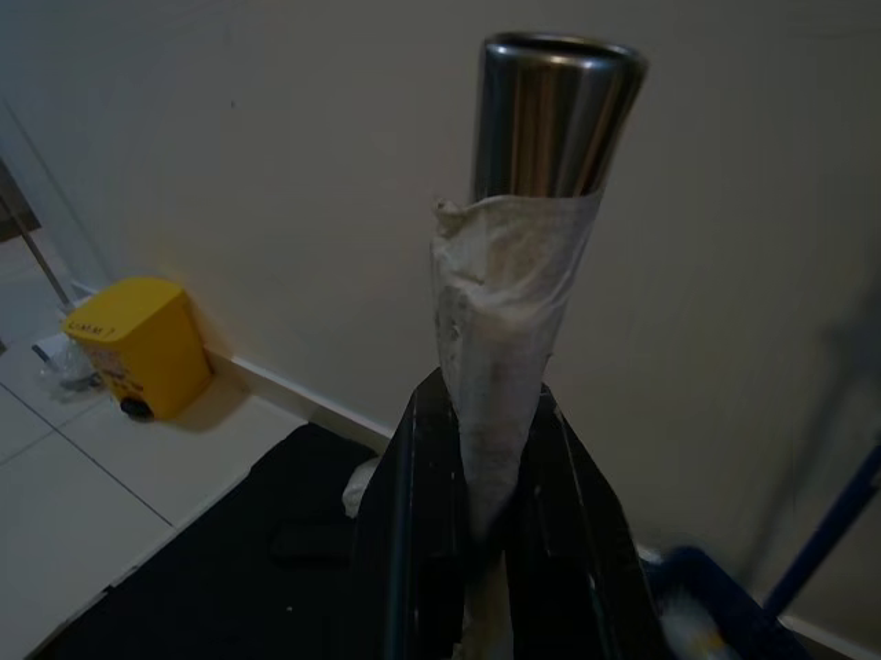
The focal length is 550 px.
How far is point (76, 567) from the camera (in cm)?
85.0
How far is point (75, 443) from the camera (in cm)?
104.5
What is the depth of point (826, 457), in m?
0.530
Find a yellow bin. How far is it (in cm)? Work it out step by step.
Location: (135, 329)
Endpoints: (103, 378), (189, 314)
Size in pixels = √((189 - 103)² + (378 - 314)²) = 107 px
Physical size ≈ 20.2 cm
Distance = focal length · physical size / size in pixels = 550 · 20.2 / 107 = 103.8 cm
